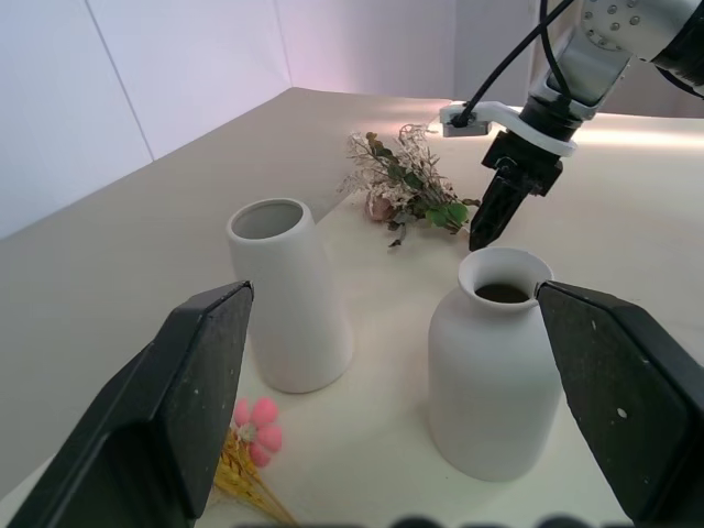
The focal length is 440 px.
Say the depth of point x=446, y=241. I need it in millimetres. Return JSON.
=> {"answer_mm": 466}
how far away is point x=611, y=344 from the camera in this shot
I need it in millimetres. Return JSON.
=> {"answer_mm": 73}
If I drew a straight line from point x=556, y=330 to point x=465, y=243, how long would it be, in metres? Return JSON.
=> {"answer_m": 0.374}
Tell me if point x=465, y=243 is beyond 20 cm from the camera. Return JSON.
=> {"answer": true}
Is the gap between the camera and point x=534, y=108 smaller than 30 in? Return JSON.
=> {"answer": true}
